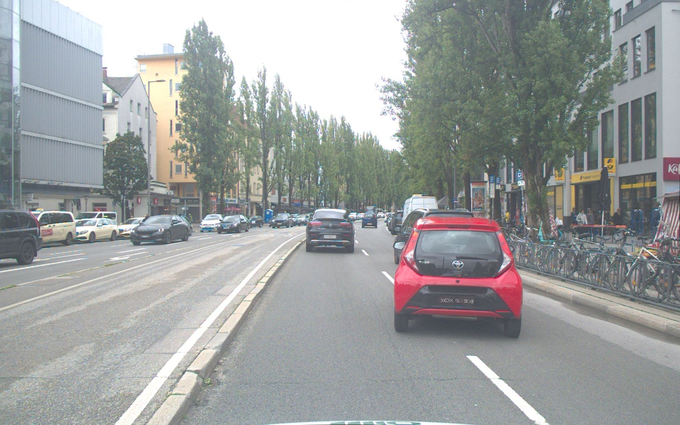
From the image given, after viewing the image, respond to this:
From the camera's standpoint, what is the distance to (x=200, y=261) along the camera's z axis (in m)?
16.6

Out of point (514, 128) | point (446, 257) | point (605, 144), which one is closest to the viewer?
point (446, 257)

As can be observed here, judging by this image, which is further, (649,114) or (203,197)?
(203,197)

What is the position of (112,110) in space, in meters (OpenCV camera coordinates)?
(-29.71, -11.99, 72.98)

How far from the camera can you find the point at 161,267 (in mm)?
14701

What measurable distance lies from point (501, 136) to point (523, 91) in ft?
14.6

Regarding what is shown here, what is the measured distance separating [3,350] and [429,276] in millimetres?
4778

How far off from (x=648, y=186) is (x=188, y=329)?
108 ft

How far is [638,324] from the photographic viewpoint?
8.30 m

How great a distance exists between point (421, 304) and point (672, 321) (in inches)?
142

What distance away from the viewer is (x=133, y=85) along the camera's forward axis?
255 feet

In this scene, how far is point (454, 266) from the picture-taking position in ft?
23.0

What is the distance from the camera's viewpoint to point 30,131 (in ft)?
164

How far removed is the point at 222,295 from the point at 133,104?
74665mm

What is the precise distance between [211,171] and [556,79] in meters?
52.9

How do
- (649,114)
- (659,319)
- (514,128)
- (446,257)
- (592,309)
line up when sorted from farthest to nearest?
(649,114) > (514,128) > (592,309) > (659,319) > (446,257)

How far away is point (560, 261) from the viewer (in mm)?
13012

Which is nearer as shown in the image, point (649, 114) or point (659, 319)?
point (659, 319)

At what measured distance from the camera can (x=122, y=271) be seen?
14.0 meters

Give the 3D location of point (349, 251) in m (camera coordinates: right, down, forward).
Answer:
(0.16, 1.57, 21.87)

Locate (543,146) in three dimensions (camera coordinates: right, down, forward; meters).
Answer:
(8.99, -2.73, 25.97)

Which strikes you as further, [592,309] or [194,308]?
[592,309]

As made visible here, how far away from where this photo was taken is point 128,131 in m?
76.8
